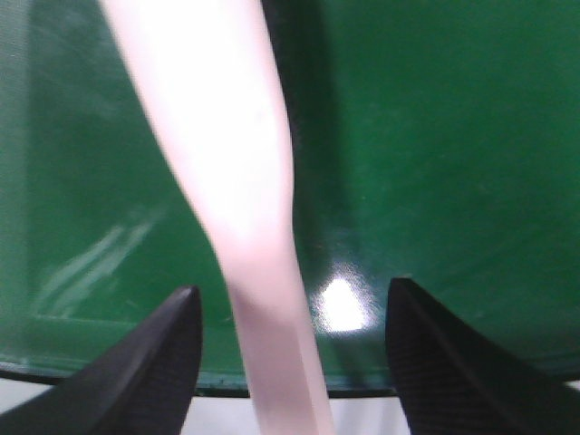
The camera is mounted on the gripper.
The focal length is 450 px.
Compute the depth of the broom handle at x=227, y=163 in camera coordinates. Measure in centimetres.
11.6 cm.

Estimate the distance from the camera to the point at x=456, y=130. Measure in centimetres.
18.1 cm.

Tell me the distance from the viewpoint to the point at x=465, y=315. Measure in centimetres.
21.2 cm.

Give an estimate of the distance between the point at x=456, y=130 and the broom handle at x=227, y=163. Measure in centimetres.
10.7 cm.

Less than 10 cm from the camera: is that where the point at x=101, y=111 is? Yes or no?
No.

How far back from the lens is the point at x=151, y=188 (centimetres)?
19.4 cm.

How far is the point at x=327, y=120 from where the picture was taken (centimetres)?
18.1 cm.

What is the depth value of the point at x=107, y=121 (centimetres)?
18.4 cm.

